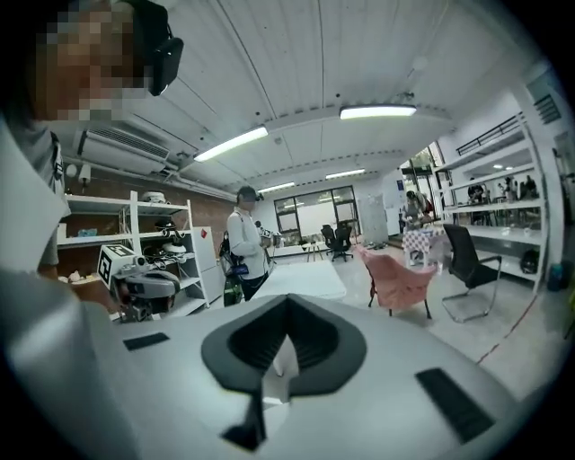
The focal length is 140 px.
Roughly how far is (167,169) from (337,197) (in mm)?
4549

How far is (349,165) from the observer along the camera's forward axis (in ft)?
11.11

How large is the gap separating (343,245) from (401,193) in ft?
10.96

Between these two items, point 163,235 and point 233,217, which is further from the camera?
point 163,235

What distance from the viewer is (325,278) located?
0.94m

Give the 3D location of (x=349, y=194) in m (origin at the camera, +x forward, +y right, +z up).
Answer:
(4.331, 2.091, 1.056)

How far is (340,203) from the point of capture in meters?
4.38

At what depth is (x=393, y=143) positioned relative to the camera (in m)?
2.49

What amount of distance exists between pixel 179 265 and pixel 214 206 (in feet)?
6.31

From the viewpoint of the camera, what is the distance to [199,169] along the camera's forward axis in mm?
2528

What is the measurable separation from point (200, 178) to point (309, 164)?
279.6 centimetres

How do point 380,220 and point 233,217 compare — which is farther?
point 380,220

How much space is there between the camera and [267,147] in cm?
238.7

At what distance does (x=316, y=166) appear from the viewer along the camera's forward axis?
3.36 m

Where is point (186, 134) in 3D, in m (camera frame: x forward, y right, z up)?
(1.467, -1.485, 1.326)

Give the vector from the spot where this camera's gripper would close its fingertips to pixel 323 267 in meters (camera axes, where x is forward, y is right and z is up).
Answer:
(1.086, 0.331, -0.332)

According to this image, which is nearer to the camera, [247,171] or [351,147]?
[351,147]

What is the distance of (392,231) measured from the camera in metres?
4.19

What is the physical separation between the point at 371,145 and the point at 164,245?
4496mm

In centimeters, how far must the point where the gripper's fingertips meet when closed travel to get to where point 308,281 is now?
91.1

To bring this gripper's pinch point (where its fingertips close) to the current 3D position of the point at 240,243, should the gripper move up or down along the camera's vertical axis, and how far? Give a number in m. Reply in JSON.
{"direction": "down", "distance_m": 0.080}

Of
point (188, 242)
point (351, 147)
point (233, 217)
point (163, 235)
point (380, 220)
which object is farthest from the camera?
point (380, 220)

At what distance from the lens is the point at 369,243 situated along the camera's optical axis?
424.0cm

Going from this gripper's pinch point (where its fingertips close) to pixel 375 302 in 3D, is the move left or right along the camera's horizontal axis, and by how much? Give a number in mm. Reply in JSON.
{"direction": "right", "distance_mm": 1132}

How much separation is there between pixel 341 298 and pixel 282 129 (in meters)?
2.06

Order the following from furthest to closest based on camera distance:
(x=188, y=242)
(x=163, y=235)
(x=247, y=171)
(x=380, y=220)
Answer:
(x=380, y=220), (x=247, y=171), (x=188, y=242), (x=163, y=235)

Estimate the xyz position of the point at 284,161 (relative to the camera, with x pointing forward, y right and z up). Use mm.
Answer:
(3056, -101, 1534)
